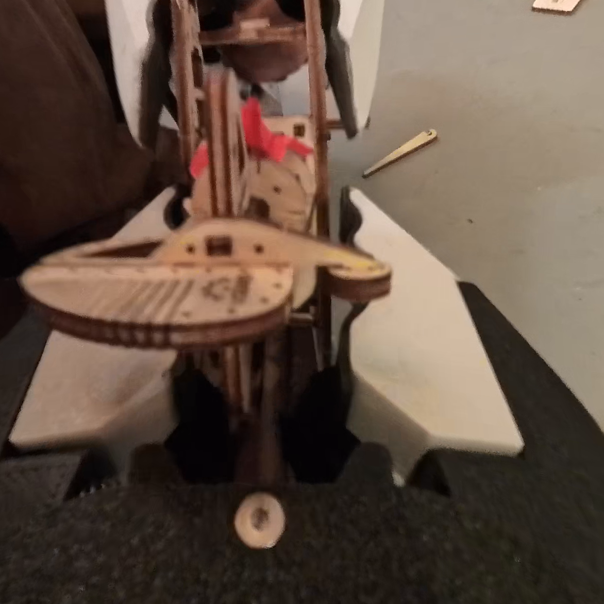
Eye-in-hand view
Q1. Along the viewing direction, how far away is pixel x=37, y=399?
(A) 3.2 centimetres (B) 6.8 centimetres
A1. (B)

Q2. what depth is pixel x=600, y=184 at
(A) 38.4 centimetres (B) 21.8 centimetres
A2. (B)

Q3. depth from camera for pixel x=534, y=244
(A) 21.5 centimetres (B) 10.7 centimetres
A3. (A)

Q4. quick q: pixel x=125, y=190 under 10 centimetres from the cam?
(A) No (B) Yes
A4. (A)

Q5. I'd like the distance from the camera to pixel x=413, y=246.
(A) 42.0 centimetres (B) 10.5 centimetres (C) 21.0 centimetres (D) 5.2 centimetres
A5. (B)

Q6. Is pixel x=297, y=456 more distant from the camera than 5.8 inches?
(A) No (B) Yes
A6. (B)

